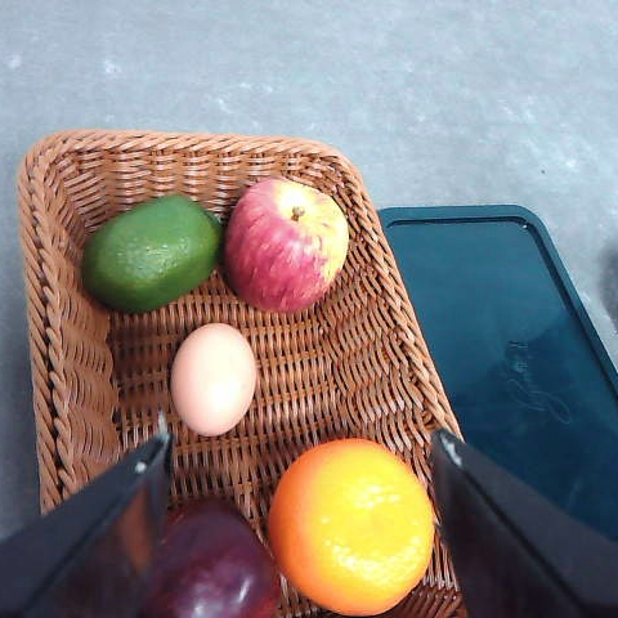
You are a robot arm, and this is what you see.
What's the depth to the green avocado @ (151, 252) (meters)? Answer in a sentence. The distance between the lens and the green avocado @ (151, 252) is 0.302 m.
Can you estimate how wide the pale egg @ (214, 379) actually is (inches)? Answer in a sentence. The pale egg @ (214, 379) measures 1.7 in across.
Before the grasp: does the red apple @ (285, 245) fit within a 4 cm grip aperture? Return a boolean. false
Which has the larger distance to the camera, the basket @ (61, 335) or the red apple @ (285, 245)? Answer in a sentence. As for the basket @ (61, 335) and the red apple @ (285, 245), the farther away is the red apple.
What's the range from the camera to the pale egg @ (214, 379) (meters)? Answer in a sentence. The distance between the lens and the pale egg @ (214, 379) is 0.294 m.
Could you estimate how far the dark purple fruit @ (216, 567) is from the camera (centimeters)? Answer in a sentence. The dark purple fruit @ (216, 567) is at a depth of 23.2 cm.
